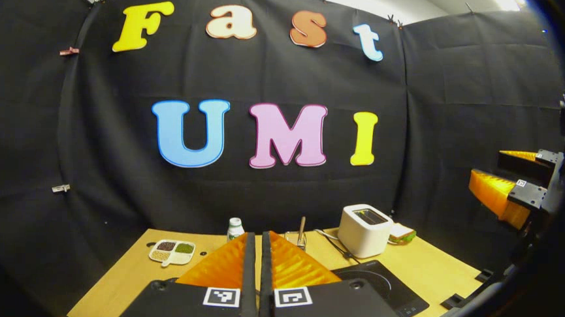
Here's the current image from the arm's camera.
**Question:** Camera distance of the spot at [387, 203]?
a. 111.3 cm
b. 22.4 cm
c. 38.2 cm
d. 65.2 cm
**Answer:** a. 111.3 cm

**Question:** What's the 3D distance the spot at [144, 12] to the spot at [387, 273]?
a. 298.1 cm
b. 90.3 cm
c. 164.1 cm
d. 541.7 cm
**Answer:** c. 164.1 cm

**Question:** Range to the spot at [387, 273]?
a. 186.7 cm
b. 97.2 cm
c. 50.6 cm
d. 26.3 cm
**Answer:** c. 50.6 cm

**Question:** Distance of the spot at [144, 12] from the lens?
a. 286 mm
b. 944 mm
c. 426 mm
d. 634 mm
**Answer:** d. 634 mm

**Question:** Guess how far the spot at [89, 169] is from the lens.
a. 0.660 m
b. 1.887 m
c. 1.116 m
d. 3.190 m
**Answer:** a. 0.660 m

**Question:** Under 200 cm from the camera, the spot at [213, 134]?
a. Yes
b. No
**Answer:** a. Yes

